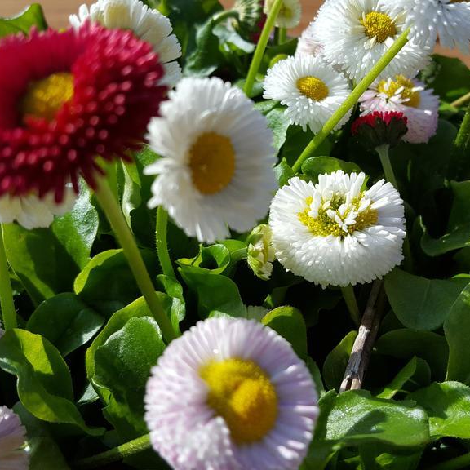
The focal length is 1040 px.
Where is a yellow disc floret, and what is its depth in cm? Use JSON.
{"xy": [241, 397], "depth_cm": 18.5}
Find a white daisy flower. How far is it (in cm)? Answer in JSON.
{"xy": [232, 400], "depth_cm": 18.5}
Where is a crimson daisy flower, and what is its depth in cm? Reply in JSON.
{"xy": [48, 108], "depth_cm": 18.1}
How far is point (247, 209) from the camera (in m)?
0.198
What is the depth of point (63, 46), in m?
0.189
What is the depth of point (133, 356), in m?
0.243
